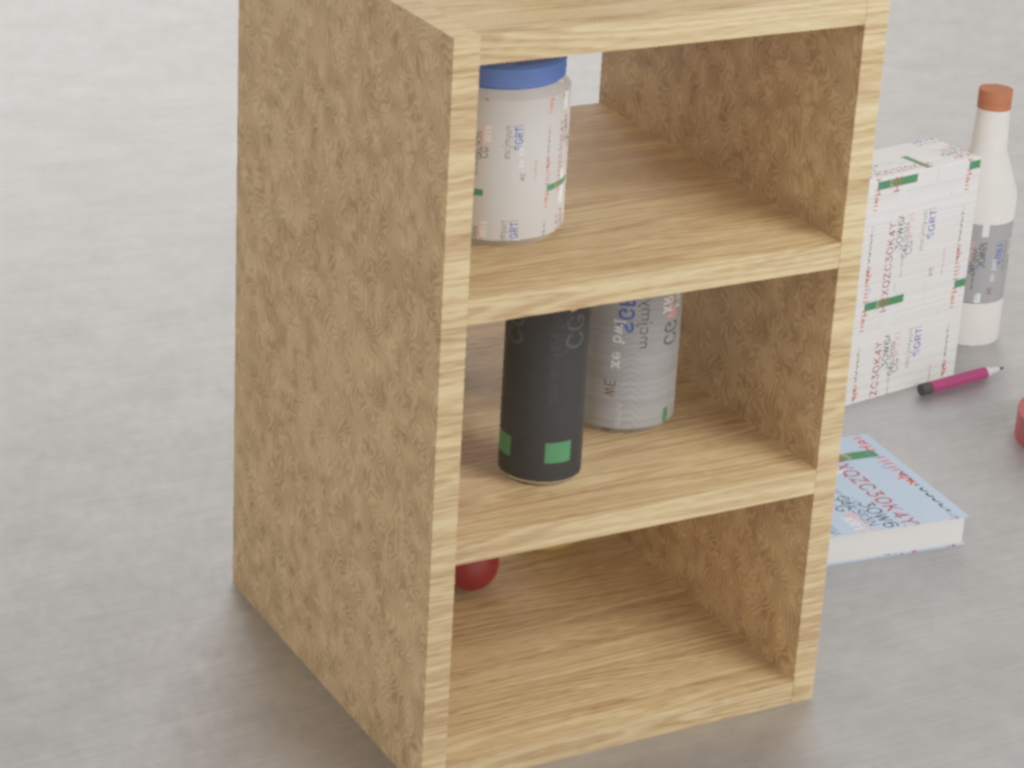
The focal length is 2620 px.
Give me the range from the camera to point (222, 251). 2.48 m
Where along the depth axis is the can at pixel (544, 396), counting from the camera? 1.62 m
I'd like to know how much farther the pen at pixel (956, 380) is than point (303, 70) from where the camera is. 0.63 m
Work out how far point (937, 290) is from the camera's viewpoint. 2.24 m
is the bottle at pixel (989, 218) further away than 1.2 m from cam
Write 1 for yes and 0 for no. 1
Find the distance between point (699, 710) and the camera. 1.72 m
